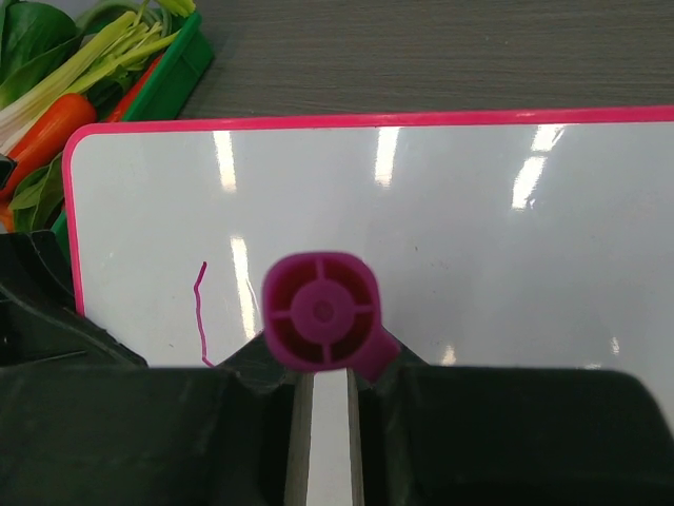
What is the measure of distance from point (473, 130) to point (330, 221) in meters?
0.075

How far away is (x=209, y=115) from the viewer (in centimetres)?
51.9

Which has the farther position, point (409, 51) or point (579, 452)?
point (409, 51)

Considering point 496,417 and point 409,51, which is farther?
point 409,51

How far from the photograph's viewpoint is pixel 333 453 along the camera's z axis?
0.217 metres

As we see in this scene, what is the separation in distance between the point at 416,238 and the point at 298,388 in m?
0.128

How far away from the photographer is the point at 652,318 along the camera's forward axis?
16.4 centimetres

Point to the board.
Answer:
(474, 232)

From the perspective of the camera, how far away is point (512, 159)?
0.559 feet

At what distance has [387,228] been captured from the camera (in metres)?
0.190

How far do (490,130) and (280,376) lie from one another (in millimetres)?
142

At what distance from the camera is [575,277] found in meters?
0.170

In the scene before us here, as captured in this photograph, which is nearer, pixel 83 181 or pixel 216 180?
pixel 216 180

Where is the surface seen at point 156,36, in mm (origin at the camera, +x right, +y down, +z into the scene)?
(-231, -274, 517)

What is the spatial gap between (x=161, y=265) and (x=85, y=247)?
5.4cm

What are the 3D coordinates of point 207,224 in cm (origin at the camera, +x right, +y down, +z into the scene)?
(-6.9, -1.5, 21.8)

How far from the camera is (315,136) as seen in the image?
19.3 cm

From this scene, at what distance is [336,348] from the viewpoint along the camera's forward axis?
0.219ft

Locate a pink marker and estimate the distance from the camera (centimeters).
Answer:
(319, 311), 6.3 centimeters
